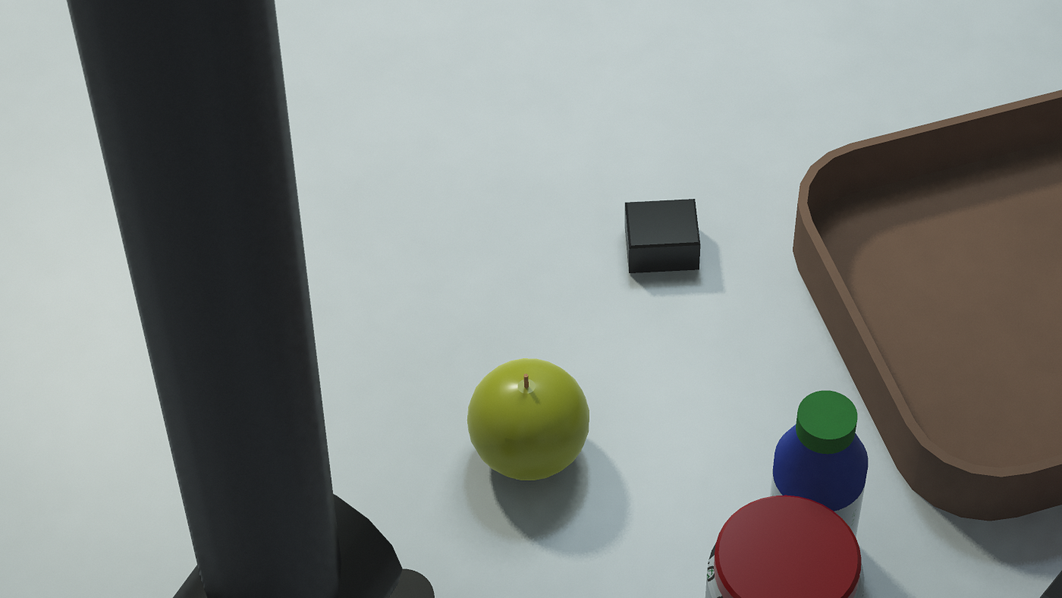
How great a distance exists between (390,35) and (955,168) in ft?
1.270

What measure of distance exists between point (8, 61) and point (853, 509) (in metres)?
0.669

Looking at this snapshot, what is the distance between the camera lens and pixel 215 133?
64.6 centimetres

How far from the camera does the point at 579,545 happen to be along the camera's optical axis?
1146 mm

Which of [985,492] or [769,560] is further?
[985,492]

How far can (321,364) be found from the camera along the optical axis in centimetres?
122.9

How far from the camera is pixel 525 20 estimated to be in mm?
1404

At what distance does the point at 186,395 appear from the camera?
0.764m

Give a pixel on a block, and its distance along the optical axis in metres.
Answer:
(662, 236), 1.248 metres

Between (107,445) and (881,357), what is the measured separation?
17.60 inches

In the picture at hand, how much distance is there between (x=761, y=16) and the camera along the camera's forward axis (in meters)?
1.399

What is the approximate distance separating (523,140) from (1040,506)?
1.335 feet

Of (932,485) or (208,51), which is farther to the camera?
(932,485)

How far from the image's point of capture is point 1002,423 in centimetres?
118.4

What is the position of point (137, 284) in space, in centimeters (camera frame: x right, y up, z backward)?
(-13.8, 0.5, -72.5)

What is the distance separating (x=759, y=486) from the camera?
1166 mm

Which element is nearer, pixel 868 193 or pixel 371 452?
pixel 371 452

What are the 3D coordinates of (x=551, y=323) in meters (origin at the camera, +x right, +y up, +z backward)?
(0.012, -0.015, -1.242)
